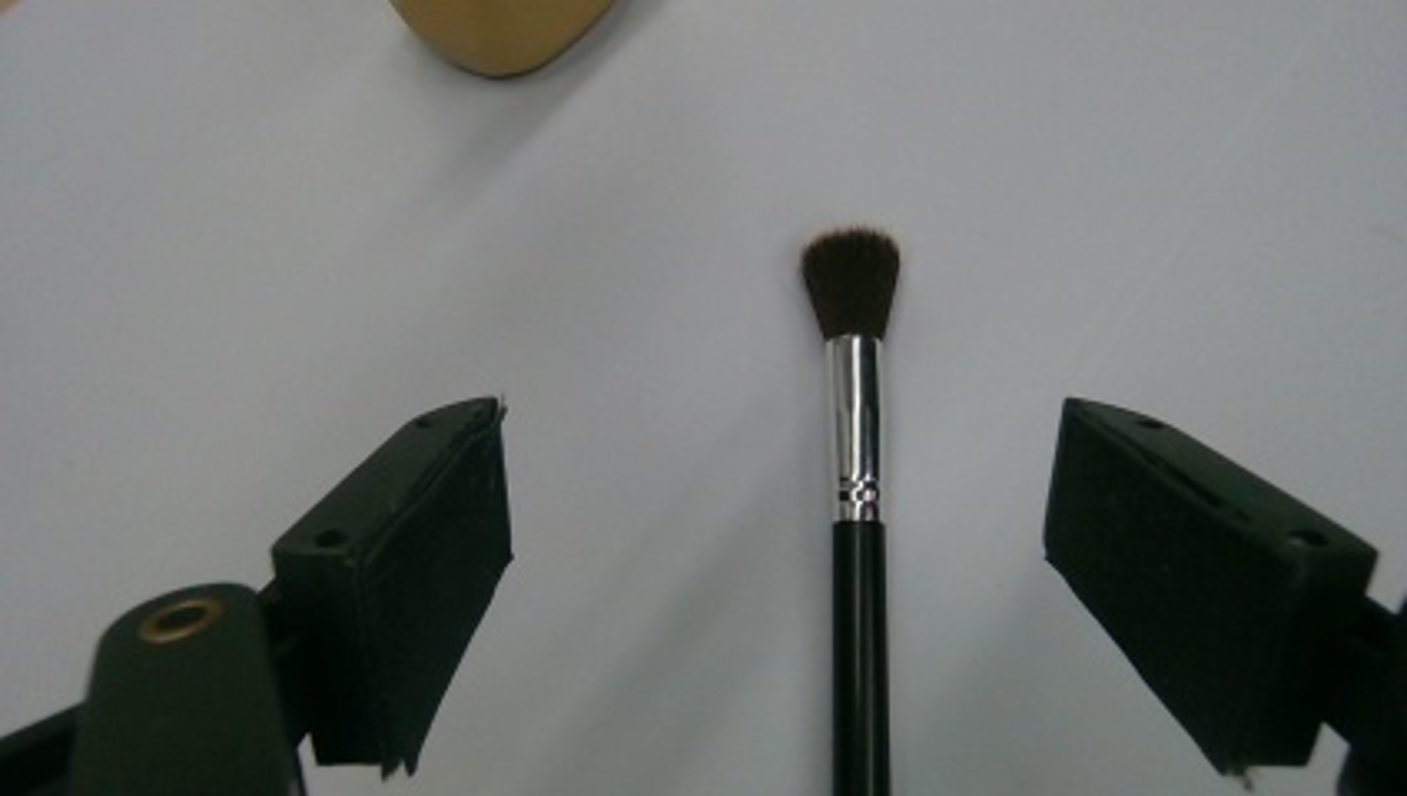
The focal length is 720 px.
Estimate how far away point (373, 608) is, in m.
0.066
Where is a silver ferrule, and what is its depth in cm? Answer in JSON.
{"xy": [851, 349], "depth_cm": 17.5}
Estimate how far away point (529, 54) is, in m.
0.222
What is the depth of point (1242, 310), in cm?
17.8
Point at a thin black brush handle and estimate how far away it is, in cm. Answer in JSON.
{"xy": [861, 635], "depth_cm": 15.3}
